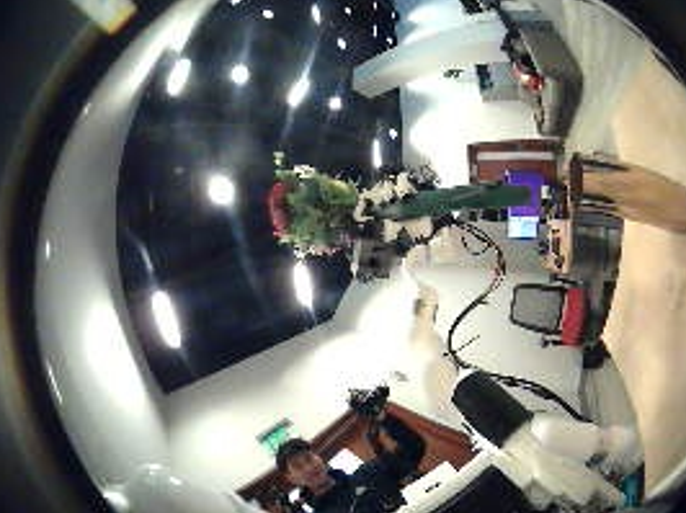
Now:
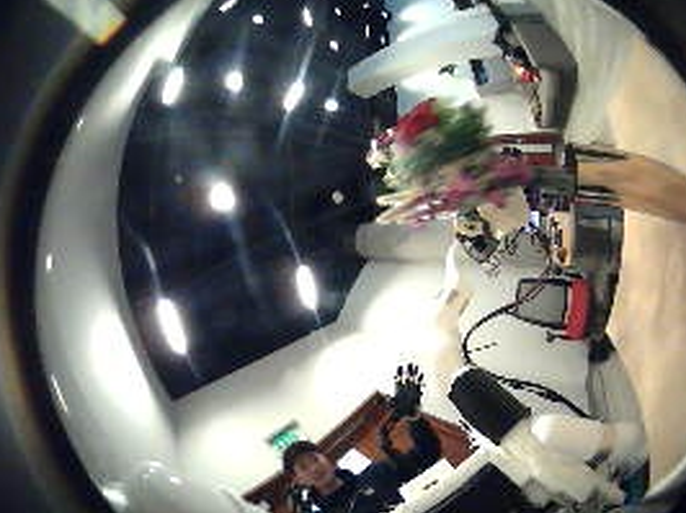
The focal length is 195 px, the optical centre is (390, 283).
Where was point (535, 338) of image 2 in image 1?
[530, 343]
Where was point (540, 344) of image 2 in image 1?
[535, 348]
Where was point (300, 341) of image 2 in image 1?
[295, 339]
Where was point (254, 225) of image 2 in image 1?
[253, 222]
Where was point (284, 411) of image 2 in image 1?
[278, 408]
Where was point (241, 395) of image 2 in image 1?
[235, 393]
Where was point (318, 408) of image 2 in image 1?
[313, 407]
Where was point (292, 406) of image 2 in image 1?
[286, 404]
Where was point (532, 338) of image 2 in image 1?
[528, 343]
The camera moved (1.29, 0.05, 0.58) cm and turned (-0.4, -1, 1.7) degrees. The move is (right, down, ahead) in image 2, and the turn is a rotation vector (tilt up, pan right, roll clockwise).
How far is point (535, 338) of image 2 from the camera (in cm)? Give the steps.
Match in image 1: (530, 343)
Lens distortion: too large to triangulate
Depth by eye ≈ 167.7 cm
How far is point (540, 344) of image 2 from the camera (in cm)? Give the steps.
Match in image 1: (535, 348)
Lens distortion: too large to triangulate
Depth by eye ≈ 162.3 cm
